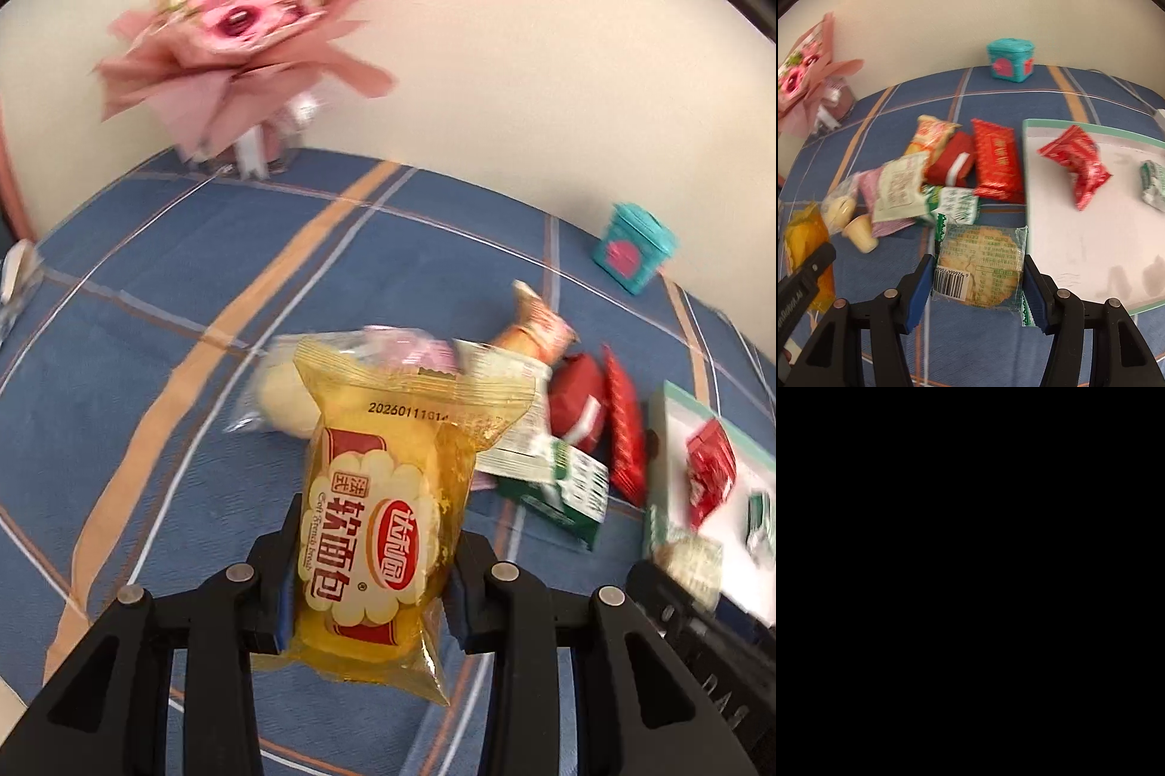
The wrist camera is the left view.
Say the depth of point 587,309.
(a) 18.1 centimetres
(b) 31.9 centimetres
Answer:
(b)
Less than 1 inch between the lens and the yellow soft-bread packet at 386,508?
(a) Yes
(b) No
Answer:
(b)
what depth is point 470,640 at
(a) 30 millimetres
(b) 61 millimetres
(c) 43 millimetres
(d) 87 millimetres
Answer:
(b)
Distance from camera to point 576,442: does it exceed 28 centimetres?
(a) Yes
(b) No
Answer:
(b)
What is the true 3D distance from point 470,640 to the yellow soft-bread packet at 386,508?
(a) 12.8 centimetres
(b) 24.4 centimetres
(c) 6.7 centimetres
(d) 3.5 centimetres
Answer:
(d)
